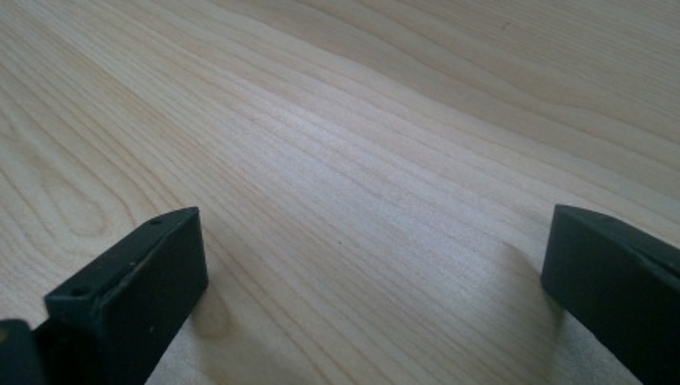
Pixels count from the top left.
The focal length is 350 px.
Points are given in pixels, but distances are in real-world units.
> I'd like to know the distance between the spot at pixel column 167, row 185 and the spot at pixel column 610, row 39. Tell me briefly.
Roughly 21.8 centimeters in a straight line.
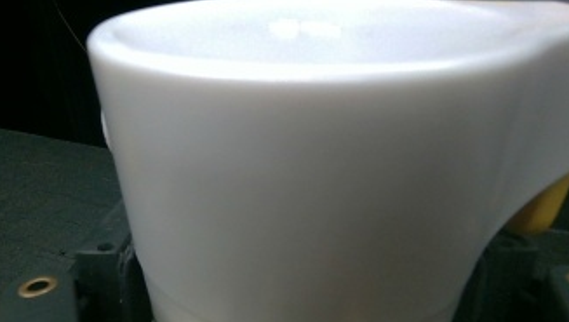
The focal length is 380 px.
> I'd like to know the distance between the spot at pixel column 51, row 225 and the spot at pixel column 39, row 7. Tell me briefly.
Roughly 110.3 centimeters in a straight line.
